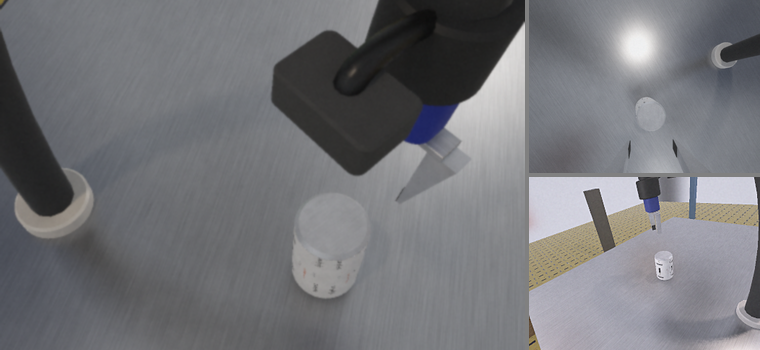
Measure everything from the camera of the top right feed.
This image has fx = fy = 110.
Between the spot at pixel (632, 147) and the can at (650, 114), how far is it? In m, please. Reply in plain English.

About 0.183 meters apart.

Find the depth of the can at (650, 114). In m, please. Reply in plain English.

It's about 0.265 meters away.

Guess how far the spot at pixel (712, 28) is from the lens. In m, please. Reply in plain English.

0.397 meters from the camera.

Could you estimate how far the spot at pixel (663, 150) is from the camera? In m, please. Reply in plain English.

I'd estimate 0.382 meters.

Estimate the camera's range to the spot at pixel (534, 95). In m, please. Reply in plain English.

Maybe 0.339 meters.

Depth reading at the spot at pixel (711, 111)? In m, please. Reply in plain English.

The camera is 0.400 meters from the spot at pixel (711, 111).

